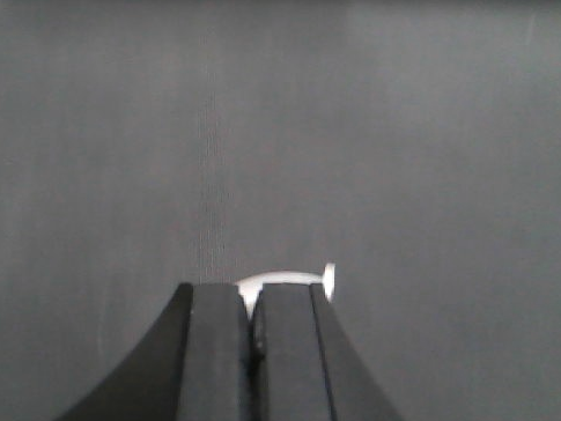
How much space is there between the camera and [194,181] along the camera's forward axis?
555mm

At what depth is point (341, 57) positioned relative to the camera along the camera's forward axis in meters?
0.729

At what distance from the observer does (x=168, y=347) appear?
0.090 m

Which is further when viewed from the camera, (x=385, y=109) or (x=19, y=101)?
(x=385, y=109)

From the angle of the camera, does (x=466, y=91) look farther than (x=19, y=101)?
Yes

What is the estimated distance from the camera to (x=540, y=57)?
2.543 feet

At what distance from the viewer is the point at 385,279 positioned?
1.658ft

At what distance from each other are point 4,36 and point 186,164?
0.329 m

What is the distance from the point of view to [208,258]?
497 millimetres

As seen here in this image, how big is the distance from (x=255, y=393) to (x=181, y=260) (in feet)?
1.373

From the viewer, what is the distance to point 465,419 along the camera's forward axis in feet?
1.427

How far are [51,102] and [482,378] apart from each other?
495 mm

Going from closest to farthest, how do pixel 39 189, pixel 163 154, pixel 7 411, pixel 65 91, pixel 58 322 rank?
pixel 7 411, pixel 58 322, pixel 39 189, pixel 163 154, pixel 65 91

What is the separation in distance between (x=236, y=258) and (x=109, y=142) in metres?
0.194

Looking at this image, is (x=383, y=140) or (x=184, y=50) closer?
(x=383, y=140)

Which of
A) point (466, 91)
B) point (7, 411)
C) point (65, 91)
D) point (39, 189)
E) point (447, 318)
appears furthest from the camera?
point (466, 91)

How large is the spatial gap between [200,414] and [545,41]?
0.861 metres

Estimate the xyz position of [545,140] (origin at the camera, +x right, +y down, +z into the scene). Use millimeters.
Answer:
(292, -79, 656)

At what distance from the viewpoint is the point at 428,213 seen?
563mm

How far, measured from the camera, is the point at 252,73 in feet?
2.246

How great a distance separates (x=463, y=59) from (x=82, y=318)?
0.572 metres

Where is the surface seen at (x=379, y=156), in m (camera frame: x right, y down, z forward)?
(0.104, -0.057, 0.607)

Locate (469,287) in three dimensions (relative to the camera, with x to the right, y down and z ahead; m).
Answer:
(0.160, 0.065, 0.512)
